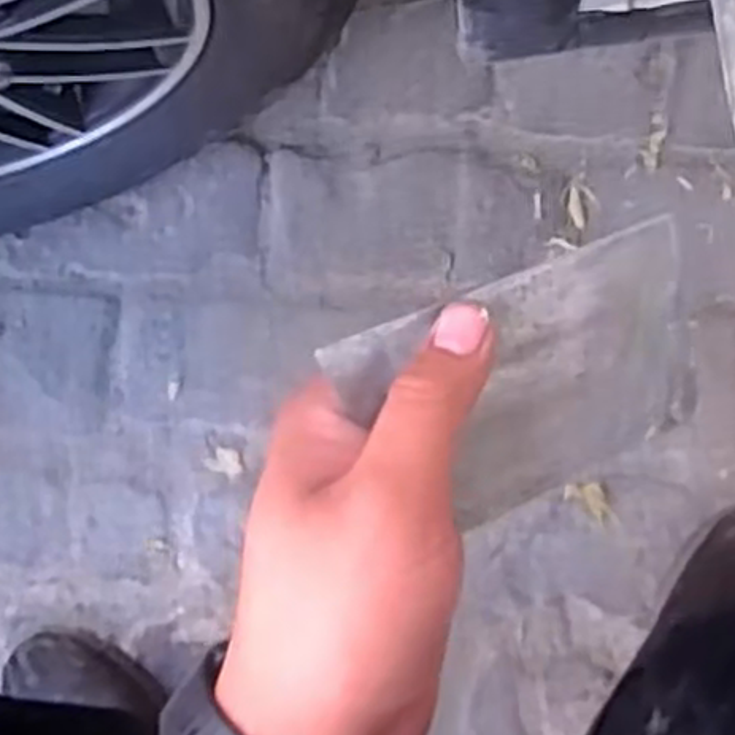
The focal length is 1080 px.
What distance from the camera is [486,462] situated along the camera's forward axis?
345 mm

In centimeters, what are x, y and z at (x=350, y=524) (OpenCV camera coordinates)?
(-0.4, 4.1, 29.1)

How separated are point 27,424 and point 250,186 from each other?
9.75 inches

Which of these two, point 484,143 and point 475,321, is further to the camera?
point 484,143

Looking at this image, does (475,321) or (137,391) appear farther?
(137,391)

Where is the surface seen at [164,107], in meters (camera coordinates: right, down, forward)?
(-0.137, -0.177, 0.740)

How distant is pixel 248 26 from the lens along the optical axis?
63.7cm

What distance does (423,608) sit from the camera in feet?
0.978

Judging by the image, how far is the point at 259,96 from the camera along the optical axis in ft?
2.421

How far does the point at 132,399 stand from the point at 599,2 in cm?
48.2

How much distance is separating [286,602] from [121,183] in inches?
23.12

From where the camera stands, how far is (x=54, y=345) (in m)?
0.862

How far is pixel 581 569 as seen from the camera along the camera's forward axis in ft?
2.703

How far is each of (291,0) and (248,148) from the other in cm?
27.3

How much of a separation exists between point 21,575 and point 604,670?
43.9 cm

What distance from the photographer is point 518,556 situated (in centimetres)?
82.8

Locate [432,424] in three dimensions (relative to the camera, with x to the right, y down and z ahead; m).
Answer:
(0.018, 0.015, 0.302)

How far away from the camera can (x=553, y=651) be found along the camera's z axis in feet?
2.674

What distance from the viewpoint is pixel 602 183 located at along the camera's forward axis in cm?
85.5

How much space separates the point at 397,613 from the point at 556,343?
104 mm
